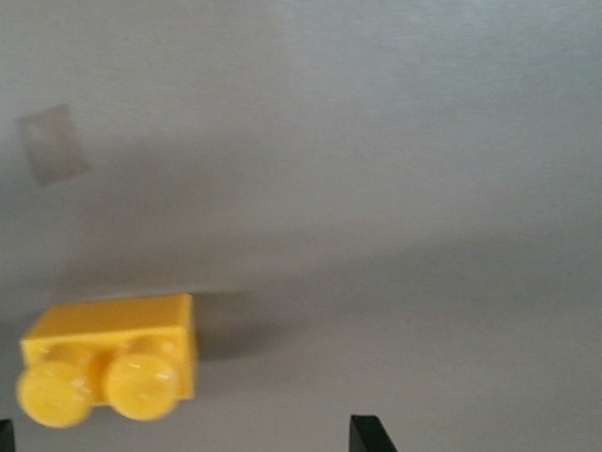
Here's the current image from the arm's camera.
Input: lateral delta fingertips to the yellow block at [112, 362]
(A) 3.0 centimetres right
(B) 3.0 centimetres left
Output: B
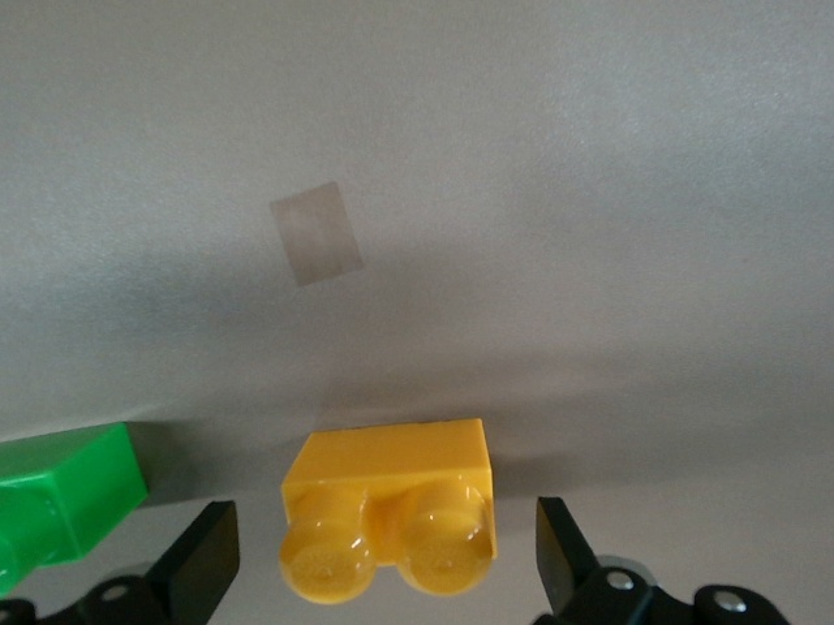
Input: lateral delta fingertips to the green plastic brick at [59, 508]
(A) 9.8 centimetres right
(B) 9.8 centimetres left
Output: B
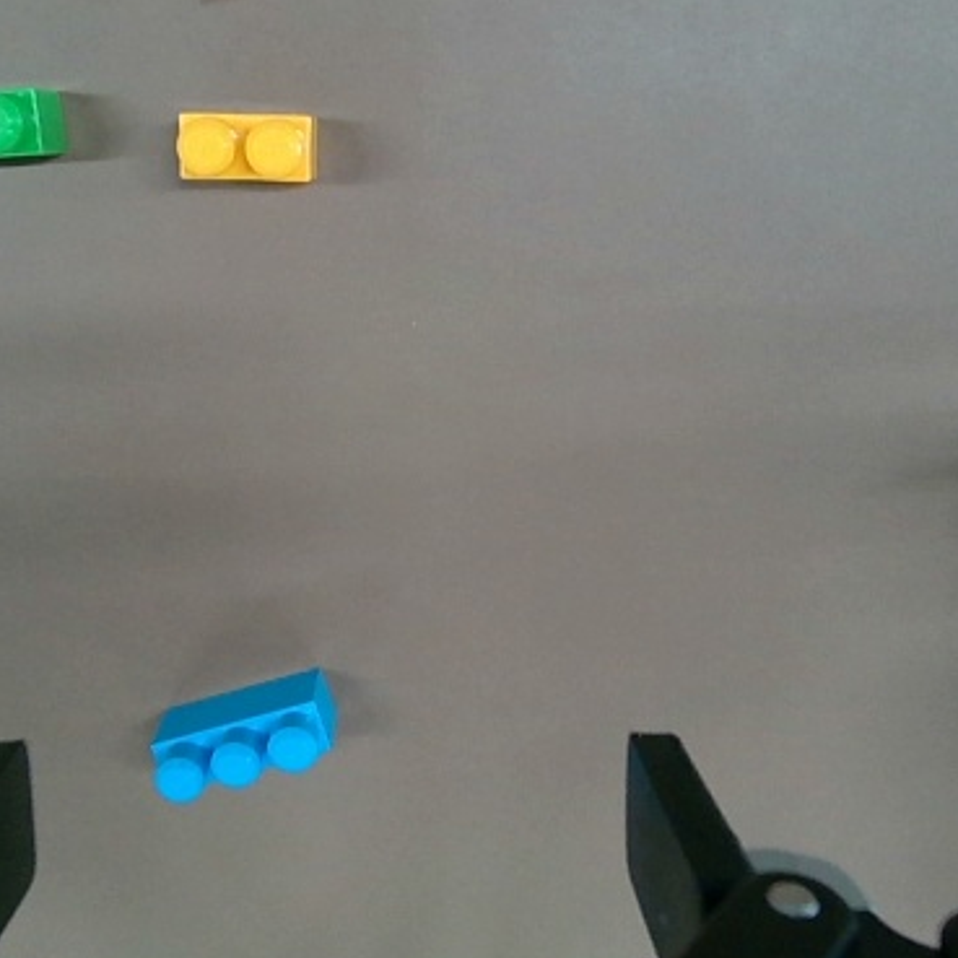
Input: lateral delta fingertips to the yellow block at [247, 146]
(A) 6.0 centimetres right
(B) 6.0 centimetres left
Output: B
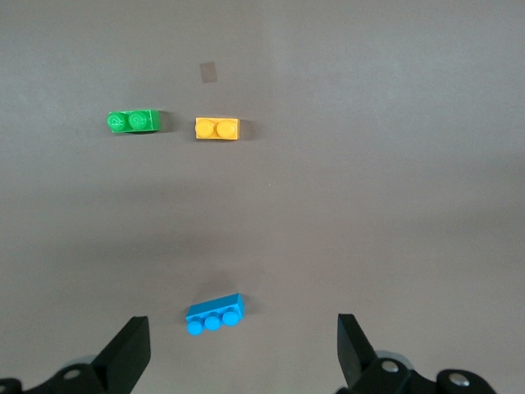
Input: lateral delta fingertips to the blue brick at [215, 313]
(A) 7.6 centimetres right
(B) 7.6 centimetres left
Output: B
